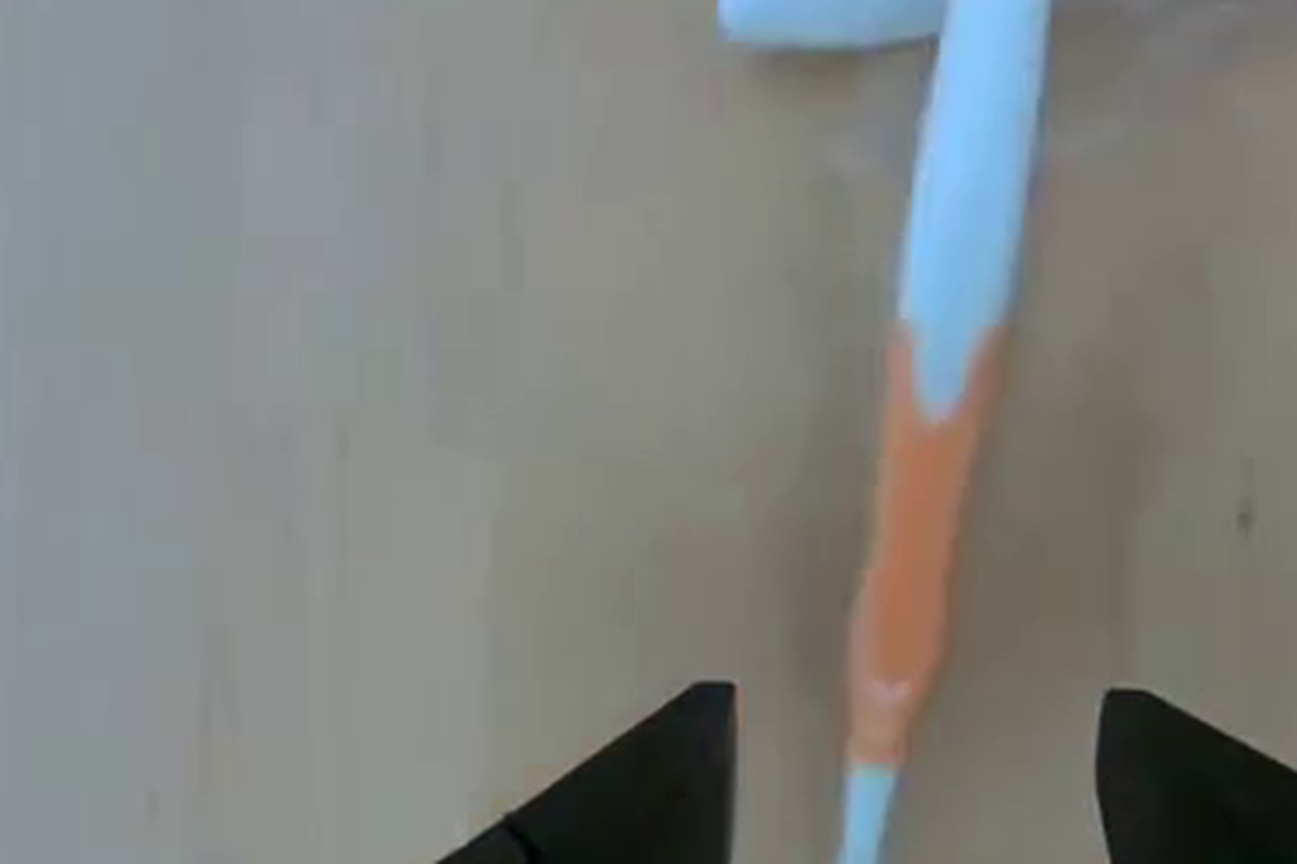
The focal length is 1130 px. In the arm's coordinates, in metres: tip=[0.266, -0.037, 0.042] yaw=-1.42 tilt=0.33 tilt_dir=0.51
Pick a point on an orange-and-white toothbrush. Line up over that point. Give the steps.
Orange-and-white toothbrush: at (927, 425)
Where the gripper would land: (927, 655)
Gap right in the picture ≈ 0.001 m
Gap up in the picture ≈ 0.032 m
Picture right, in the arm's axes = (cos(yaw), sin(yaw)) = (cos(-1.42), sin(-1.42)) = (0.150, -0.989)
Picture up, in the arm's axes = (-sin(yaw), cos(yaw)) = (0.989, 0.150)
Move = gap right × picture right + gap up × picture up = 0.001 × (0.150, -0.989) + 0.032 × (0.989, 0.150) = (0.032, 0.004) m
Goal = tip + move = (0.266, -0.037) + (0.032, 0.004) = (0.298, -0.033) m
Distance to move = √(0.032² + 0.004²) = 0.032 m
Lined up before moving (within 0.02 m)? 0.032 ≥ 0.02, so no
